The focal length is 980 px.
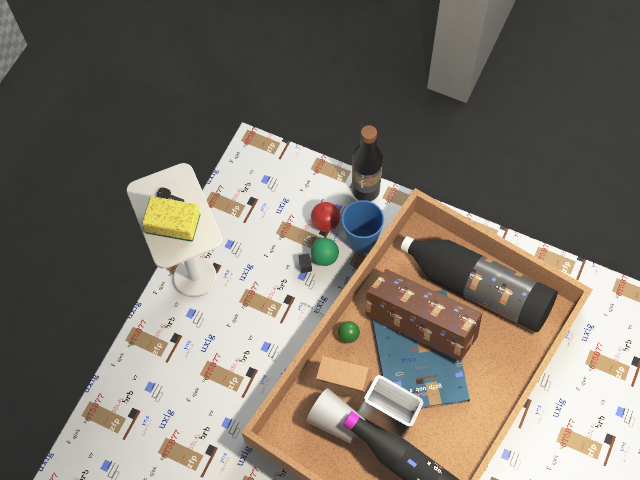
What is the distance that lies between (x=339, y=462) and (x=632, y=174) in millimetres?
1711

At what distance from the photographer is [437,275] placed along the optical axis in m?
1.901

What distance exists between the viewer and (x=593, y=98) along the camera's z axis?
3224mm

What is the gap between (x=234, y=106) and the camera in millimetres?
3233

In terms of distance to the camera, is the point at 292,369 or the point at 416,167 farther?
the point at 416,167

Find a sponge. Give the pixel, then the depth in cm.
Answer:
(171, 218), 167.7 cm

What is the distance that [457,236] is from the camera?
2.014 metres

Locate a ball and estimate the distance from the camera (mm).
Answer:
[324,251], 1948 mm

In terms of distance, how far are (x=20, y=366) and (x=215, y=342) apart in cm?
116.4

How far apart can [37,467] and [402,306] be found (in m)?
1.397

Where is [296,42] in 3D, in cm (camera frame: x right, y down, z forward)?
(-8.0, -67.2, 333.7)

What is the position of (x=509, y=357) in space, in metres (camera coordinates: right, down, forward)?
(0.368, 0.228, 1.903)

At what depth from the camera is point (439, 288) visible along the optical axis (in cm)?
196.6

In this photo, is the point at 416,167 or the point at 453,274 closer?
the point at 453,274

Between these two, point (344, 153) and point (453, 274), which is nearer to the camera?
point (453, 274)

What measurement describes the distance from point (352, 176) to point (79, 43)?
170.2 cm

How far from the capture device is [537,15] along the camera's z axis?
336.9 centimetres

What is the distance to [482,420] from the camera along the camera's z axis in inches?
72.90

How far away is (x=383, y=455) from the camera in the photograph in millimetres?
1744
